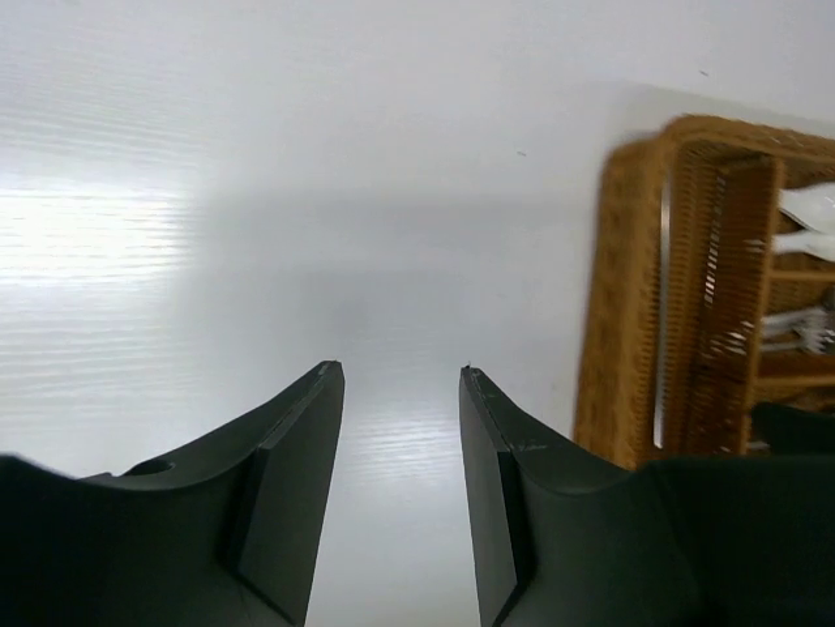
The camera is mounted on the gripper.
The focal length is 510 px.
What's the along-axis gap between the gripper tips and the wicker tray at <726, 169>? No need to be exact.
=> I'd say 11 inches.
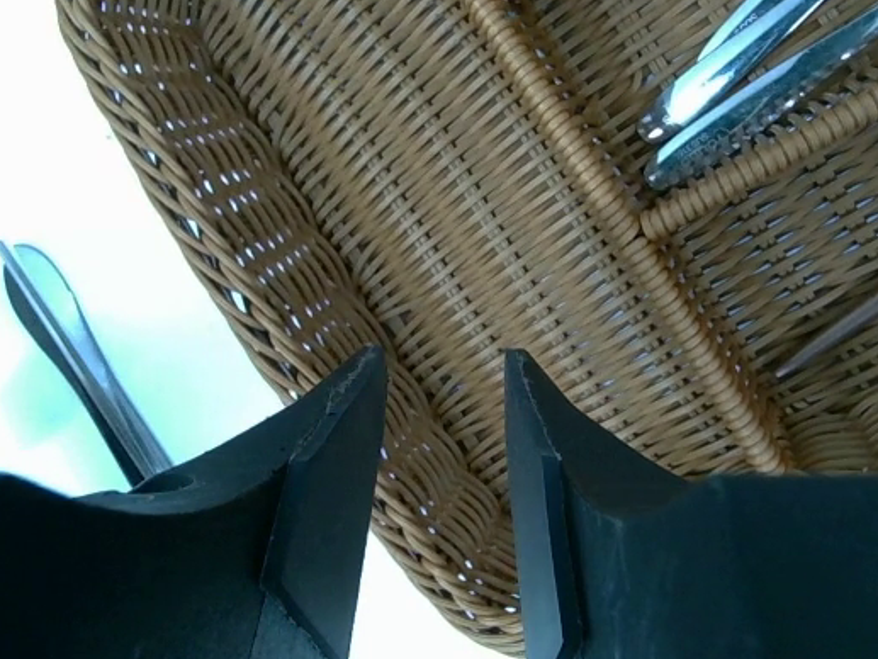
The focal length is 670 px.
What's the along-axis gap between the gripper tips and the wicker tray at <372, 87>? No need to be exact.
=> I'd say 5 inches.
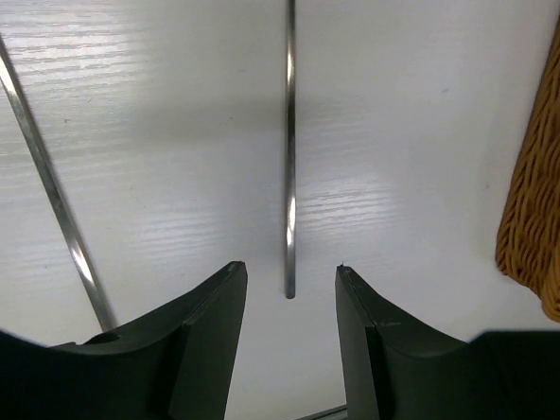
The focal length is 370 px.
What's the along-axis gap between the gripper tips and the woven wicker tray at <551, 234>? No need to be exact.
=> I'd say 3 inches.
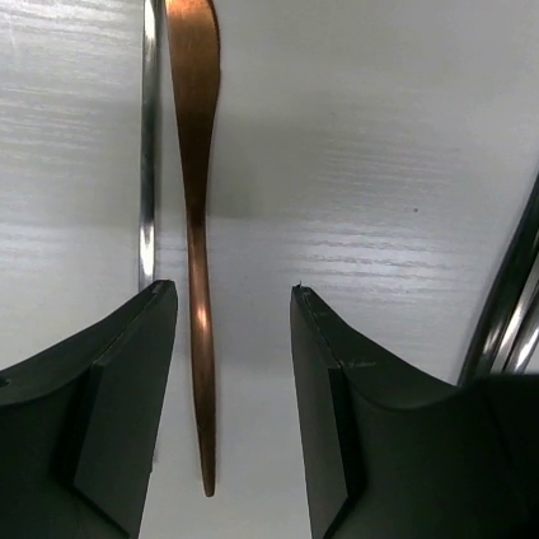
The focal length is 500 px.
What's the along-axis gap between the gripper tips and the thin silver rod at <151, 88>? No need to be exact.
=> I'd say 2 inches.
